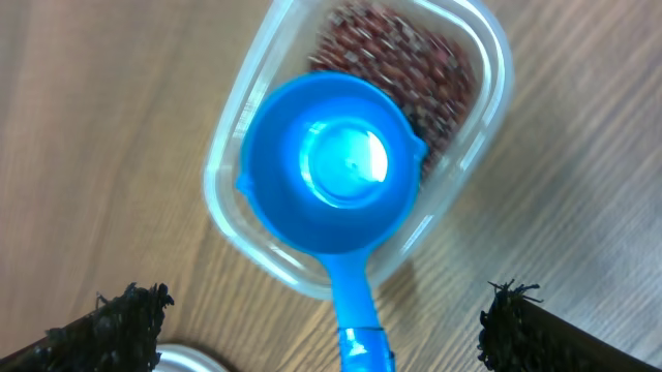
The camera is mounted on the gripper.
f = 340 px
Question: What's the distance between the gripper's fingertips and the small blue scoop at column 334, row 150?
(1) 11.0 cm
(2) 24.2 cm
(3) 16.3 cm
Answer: 1

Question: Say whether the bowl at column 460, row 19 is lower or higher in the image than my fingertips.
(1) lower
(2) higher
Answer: 2

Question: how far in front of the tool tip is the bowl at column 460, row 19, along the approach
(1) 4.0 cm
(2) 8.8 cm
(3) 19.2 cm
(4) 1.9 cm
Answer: 2

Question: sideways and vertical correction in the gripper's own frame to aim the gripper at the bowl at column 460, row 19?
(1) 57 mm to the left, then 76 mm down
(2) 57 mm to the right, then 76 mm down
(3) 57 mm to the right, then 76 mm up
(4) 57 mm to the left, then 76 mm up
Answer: 3

